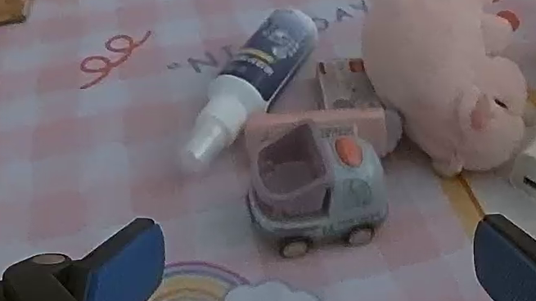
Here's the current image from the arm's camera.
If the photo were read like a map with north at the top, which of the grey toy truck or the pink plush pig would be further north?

The pink plush pig

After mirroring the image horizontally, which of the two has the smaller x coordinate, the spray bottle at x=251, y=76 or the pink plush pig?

The pink plush pig

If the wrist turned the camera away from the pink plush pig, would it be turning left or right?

Left

